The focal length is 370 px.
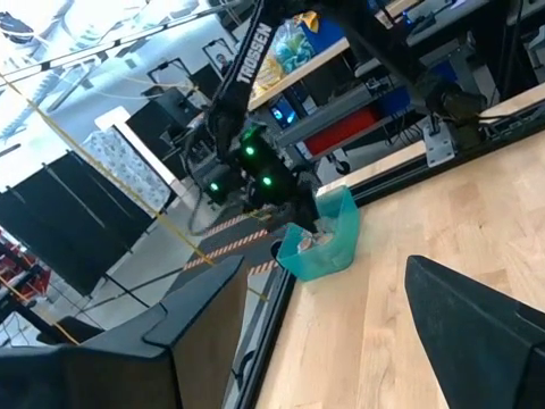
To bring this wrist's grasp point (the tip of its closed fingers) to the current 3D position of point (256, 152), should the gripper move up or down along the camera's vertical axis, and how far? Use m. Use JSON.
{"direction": "up", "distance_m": 0.105}

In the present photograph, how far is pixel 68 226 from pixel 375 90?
16.919 feet

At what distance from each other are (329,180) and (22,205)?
4.135 m

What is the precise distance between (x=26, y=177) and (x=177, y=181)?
200.3 cm

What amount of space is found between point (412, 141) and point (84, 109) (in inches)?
181.83

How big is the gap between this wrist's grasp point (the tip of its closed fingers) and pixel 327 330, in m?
0.457

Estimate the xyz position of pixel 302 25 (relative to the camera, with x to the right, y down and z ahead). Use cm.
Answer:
(17.9, -105.1, 215.7)

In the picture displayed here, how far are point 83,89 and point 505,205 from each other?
585.3cm

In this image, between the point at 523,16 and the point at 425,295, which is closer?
the point at 425,295

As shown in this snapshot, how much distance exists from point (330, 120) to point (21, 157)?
4.773 metres

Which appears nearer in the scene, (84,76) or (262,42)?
(262,42)

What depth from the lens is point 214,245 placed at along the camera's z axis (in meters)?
3.734

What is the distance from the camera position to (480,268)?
441 mm

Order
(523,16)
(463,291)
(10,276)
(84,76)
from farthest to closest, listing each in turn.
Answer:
(84,76) → (10,276) → (523,16) → (463,291)

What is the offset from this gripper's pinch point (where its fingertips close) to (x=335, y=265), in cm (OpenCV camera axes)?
(9.1, 8.3, 51.3)

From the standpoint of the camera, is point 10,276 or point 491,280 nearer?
point 491,280

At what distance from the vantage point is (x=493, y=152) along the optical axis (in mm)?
616

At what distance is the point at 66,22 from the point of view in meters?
4.815

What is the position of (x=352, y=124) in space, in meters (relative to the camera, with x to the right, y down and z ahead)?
(0.527, -0.524, 2.386)

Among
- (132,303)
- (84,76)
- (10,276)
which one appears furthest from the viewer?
(84,76)

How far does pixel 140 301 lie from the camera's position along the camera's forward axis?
3.787 meters

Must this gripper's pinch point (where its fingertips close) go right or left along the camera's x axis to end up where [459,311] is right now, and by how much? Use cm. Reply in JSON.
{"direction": "right", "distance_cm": 2.2}

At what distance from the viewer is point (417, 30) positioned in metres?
1.057

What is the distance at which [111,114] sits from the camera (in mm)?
5433

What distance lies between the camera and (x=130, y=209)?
5.978 metres

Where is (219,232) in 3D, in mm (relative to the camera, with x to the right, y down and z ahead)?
(-554, 297, 3965)

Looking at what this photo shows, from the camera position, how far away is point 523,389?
56mm
